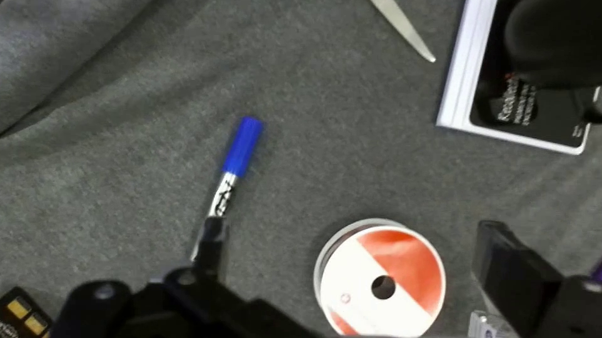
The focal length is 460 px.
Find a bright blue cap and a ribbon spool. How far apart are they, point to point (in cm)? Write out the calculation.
Bright blue cap: pixel (244, 146), depth ≈ 34.2 cm
Ribbon spool: pixel (379, 281), depth ≈ 36.0 cm
Offset in the image plane ≈ 14.8 cm
Depth offset = 36.0 − 34.2 = 1.8 cm
Straight-line distance = √(offset in the image plane² + depth offset²) = √(14.8² + 1.8²) = 14.9 cm
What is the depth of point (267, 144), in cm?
35.8
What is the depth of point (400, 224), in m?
0.375
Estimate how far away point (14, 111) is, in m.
0.313
